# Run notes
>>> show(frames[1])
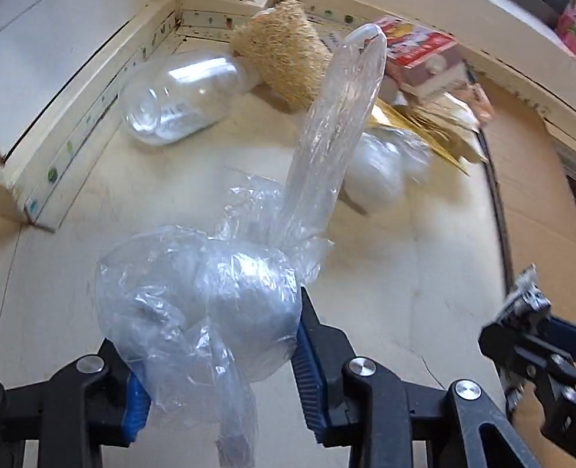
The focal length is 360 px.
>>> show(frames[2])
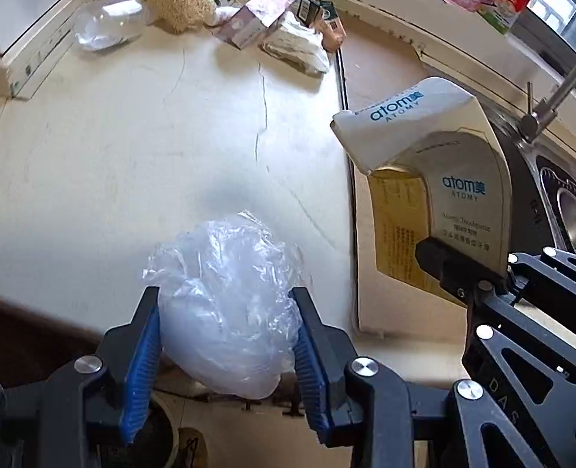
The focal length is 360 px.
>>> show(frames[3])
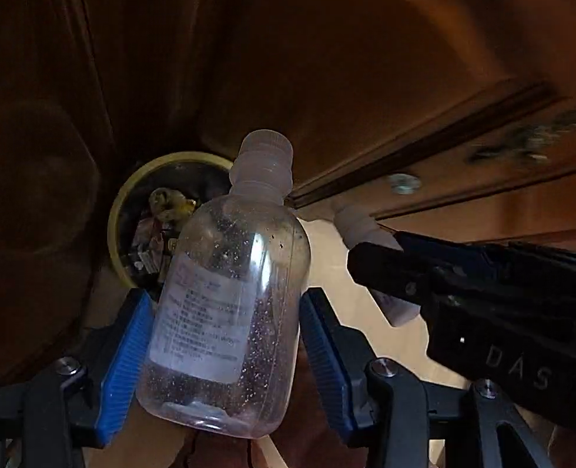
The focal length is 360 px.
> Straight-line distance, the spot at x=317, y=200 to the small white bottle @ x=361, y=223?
roughly 42.0 centimeters
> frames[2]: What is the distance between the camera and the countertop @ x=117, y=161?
roughly 25.8 centimeters
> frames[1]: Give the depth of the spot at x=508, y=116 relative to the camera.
roughly 36.6 centimeters
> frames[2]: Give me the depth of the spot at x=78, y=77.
roughly 28.4 centimeters
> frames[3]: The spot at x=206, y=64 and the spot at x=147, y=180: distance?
roughly 25.3 centimeters
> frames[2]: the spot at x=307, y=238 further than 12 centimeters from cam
yes
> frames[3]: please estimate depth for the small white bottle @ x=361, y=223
roughly 16.6 centimeters
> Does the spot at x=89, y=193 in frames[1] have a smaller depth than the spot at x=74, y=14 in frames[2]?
yes
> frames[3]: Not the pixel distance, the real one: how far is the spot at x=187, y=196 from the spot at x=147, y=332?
roughly 55.3 centimeters
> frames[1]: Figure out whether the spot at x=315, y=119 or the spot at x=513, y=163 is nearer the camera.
the spot at x=315, y=119
